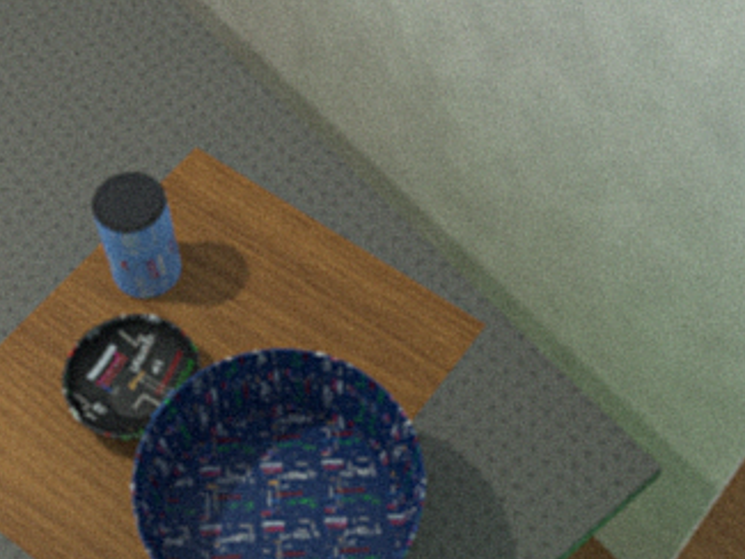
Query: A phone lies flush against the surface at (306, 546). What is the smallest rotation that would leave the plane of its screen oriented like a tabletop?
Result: 0°.
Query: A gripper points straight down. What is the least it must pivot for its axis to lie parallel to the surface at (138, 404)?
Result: 89°.
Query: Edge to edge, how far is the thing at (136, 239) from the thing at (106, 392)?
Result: 0.035 m.
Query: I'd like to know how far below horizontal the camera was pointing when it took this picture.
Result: 59°.
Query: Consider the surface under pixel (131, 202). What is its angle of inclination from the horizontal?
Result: 0°.
